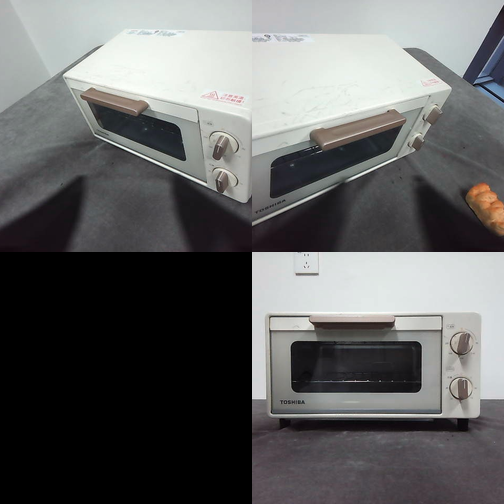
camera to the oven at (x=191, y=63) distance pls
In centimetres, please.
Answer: 36.9 cm.
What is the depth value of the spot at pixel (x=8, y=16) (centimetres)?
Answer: I'd say 138.3 cm.
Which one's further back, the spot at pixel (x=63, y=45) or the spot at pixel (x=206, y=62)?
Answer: It's the spot at pixel (x=63, y=45).
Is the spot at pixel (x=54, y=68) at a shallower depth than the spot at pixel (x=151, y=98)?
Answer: nope
